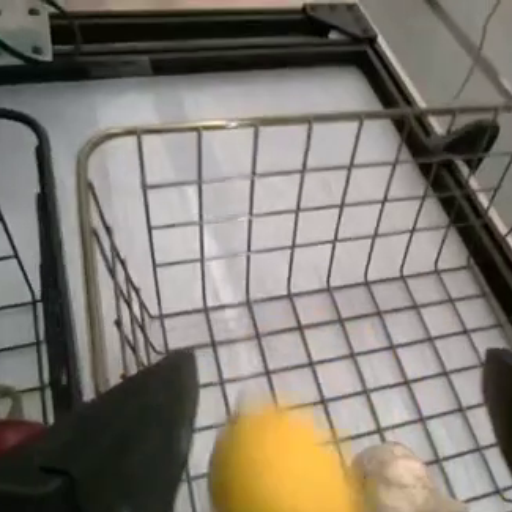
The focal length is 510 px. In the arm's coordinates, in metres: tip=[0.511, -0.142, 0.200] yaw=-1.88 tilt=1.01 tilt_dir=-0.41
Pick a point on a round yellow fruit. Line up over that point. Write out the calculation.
Round yellow fruit: at (284, 479)
Going straight down, the gripper lands at: (285, 482)
Offset right in the image ≈ 0.000 m
Offset up in the image ≈ 0.001 m
Image right, in the arm's axes = (cos(yaw), sin(yaw)) = (cos(-1.88), sin(-1.88)) = (-0.304, -0.953)
Image up, in the arm's axes = (-sin(yaw), cos(yaw)) = (0.953, -0.304)
Move = offset right × image right + offset up × image up = 0.000 × (-0.304, -0.953) + 0.001 × (0.953, -0.304) = (0.001, 0.000) m
Goal = tip + move = (0.511, -0.142) + (0.001, 0.000) = (0.512, -0.142) m
Length of the move = √(0.001² + 0.000²) = 0.001 m
Lined up before moving (within 0.02 m)? 0.001 < 0.02, so yes
